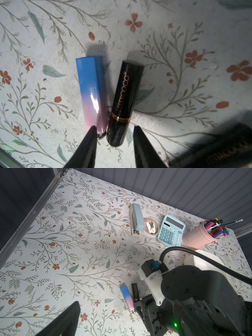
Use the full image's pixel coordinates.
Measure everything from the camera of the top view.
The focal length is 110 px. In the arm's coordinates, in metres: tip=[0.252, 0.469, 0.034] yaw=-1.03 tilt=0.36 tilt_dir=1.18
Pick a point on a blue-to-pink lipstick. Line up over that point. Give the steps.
Blue-to-pink lipstick: at (91, 91)
Going straight down, the gripper lands at: (117, 131)
Gap right in the image: about -0.023 m
Gap up in the image: about 0.036 m
Image right, in the arm's axes = (cos(yaw), sin(yaw)) = (cos(-1.03), sin(-1.03)) = (0.515, -0.857)
Image up, in the arm's axes = (-sin(yaw), cos(yaw)) = (0.857, 0.515)
Move = gap right * image right + gap up * image up = -0.023 * (0.515, -0.857) + 0.036 * (0.857, 0.515) = (0.019, 0.038) m
New position = tip + move = (0.252, 0.469) + (0.019, 0.038) = (0.271, 0.507) m
Length of the move = sqrt(0.019^2 + 0.038^2) = 0.042 m
Lined up to begin with (within 0.02 m)? 0.042 >= 0.02, so no
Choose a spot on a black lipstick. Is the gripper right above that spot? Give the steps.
Black lipstick: at (125, 97)
Going straight down, the gripper lands at: (117, 131)
Gap right in the image: about 0.007 m
Gap up in the image: about 0.032 m
Image right, in the arm's axes = (cos(yaw), sin(yaw)) = (cos(-1.03), sin(-1.03)) = (0.515, -0.857)
Image up, in the arm's axes = (-sin(yaw), cos(yaw)) = (0.857, 0.515)
Move = gap right * image right + gap up * image up = 0.007 * (0.515, -0.857) + 0.032 * (0.857, 0.515) = (0.031, 0.010) m
New position = tip + move = (0.252, 0.469) + (0.031, 0.010) = (0.283, 0.479) m
Length of the move = sqrt(0.031^2 + 0.010^2) = 0.033 m
Lined up (within 0.02 m)? 0.033 >= 0.02, so no
